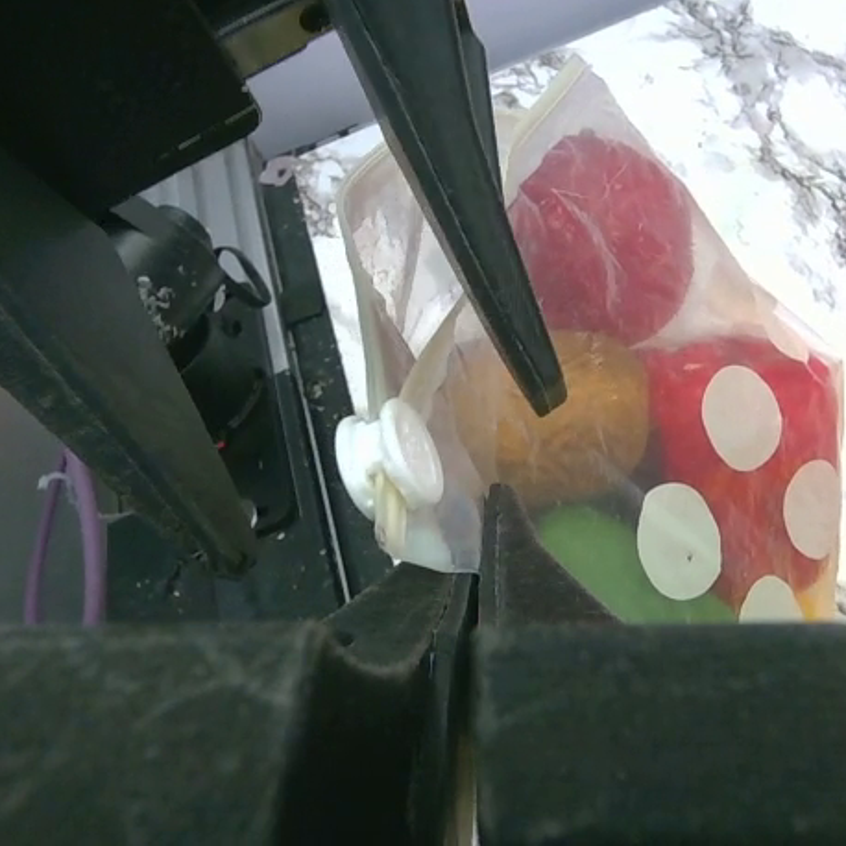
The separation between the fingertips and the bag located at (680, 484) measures 0.06 m.
